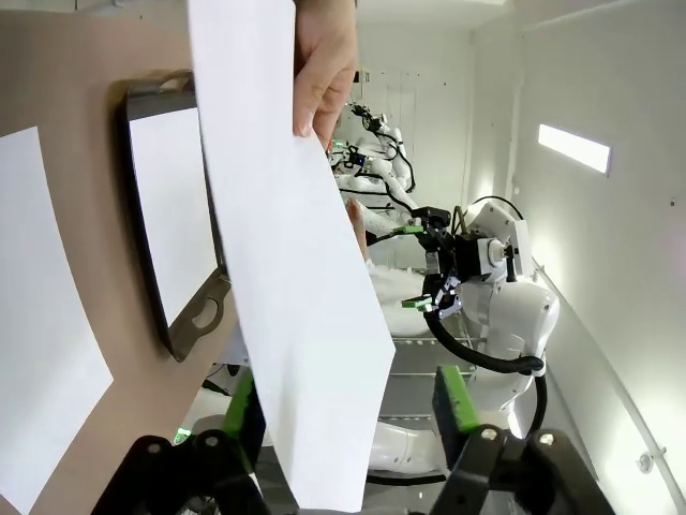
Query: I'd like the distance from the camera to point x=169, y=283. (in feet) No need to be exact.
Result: Roughly 2ft.
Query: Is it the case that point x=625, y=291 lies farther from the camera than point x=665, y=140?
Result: Yes.
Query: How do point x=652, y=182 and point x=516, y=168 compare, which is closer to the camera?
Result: Point x=652, y=182.
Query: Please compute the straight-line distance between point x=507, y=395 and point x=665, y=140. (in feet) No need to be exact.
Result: Roughly 6ft.
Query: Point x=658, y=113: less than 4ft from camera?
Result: No.
